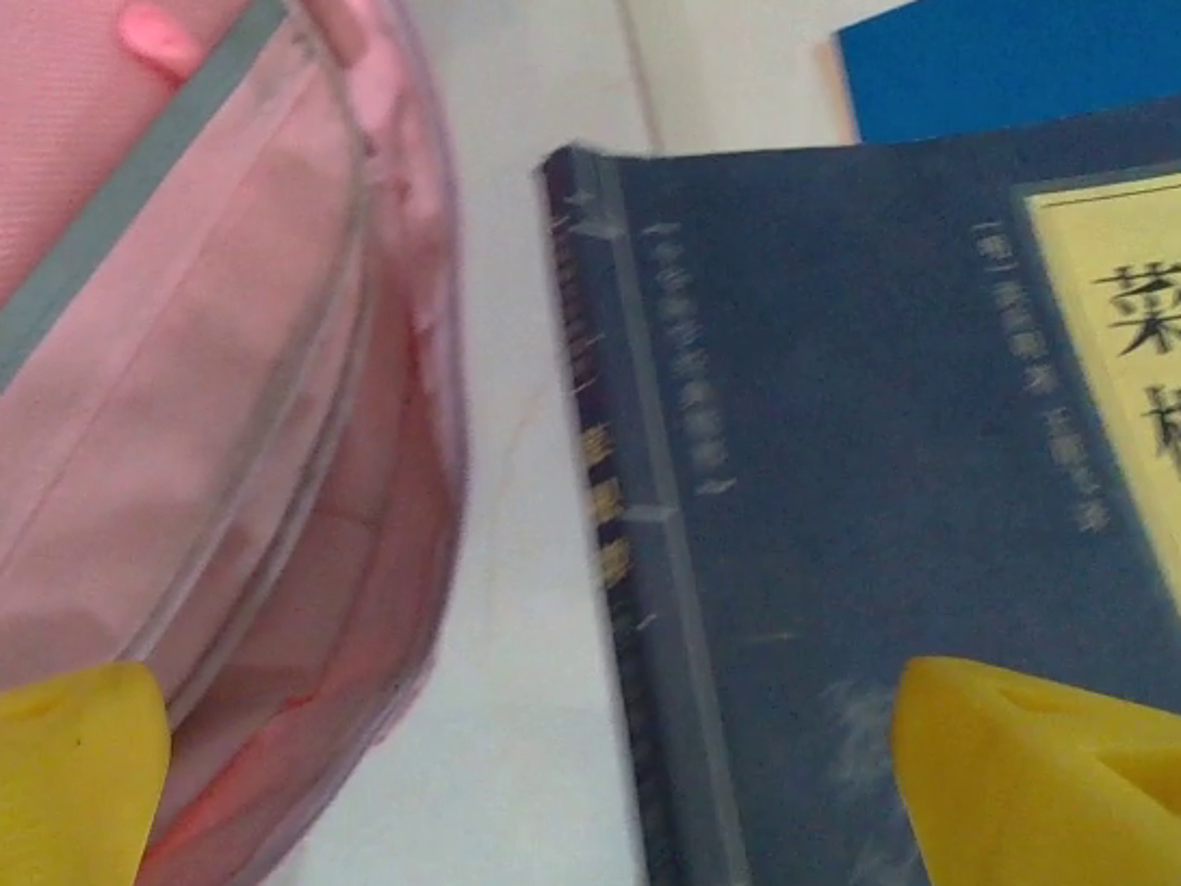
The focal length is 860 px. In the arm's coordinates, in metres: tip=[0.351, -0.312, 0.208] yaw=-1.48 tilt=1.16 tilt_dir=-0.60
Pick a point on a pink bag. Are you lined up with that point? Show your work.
Pink bag: at (37, 196)
Where the gripper would land, going straight down: (13, 701)
Gap right in the image ≈ -0.013 m (as if seen from straight overhead; perspective puts the point's pixel right of the landing spot)
Gap up in the image ≈ 0.103 m
Image right, in the arm's axes = (cos(yaw), sin(yaw)) = (cos(-1.48), sin(-1.48)) = (0.091, -0.996)
Image up, in the arm's axes = (-sin(yaw), cos(yaw)) = (0.996, 0.091)
Move = gap right × image right + gap up × image up = -0.013 × (0.091, -0.996) + 0.103 × (0.996, 0.091) = (0.101, 0.022) m
Target = tip + move = (0.351, -0.312) + (0.101, 0.022) = (0.452, -0.290) m
Length of the move = √(0.101² + 0.022²) = 0.103 m
Lined up (within 0.02 m)? 0.103 ≥ 0.02, so no
